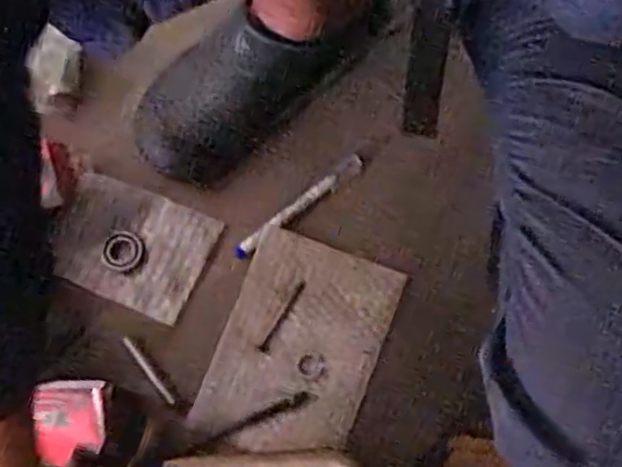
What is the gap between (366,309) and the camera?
0.594 metres

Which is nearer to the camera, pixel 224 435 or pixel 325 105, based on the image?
pixel 224 435

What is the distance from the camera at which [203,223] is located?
0.633 m

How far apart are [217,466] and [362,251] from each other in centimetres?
22.1

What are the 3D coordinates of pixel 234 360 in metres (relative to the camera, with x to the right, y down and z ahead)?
(-0.065, 0.109, 0.589)

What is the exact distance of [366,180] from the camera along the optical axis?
0.630 metres

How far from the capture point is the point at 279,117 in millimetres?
640

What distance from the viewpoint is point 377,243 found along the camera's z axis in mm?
614

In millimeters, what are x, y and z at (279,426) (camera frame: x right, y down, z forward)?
(-27, 161, 564)

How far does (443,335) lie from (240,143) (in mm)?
249

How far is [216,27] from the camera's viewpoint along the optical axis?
63.0 cm

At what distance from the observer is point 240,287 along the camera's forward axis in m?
0.612

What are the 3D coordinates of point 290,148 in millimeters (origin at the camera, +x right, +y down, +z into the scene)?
(-18, -76, 640)

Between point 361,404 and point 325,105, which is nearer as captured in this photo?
point 361,404

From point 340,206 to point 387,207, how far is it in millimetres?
42

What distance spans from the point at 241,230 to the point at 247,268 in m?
0.036

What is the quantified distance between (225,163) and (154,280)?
0.123 m

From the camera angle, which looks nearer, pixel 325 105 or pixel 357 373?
pixel 357 373

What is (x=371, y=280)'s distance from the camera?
0.603 meters

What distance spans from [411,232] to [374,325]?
89 mm

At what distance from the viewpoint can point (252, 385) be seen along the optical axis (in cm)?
57.9
